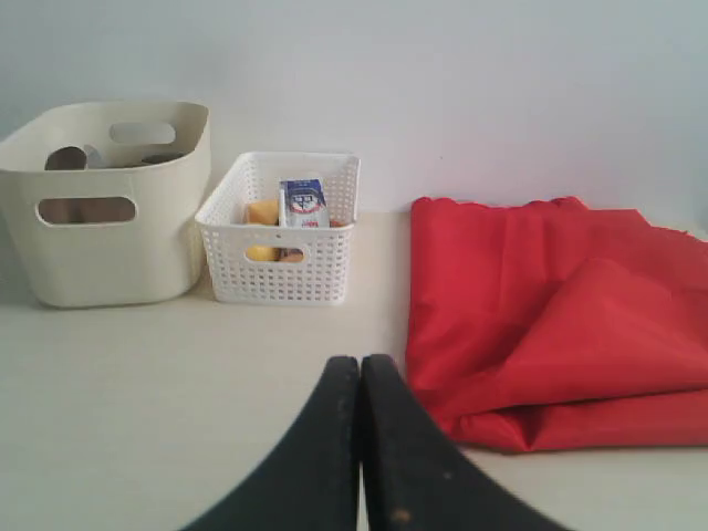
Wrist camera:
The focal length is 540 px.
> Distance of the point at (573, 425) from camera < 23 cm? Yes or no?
no
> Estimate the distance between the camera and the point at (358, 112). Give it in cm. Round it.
Roughly 66 cm from the viewpoint.
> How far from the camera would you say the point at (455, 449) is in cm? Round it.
The depth is 8 cm.
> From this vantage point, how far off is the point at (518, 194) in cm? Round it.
70 cm.
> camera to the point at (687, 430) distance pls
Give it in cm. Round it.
The depth is 38 cm.
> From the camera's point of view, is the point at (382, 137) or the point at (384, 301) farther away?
The point at (382, 137) is further away.
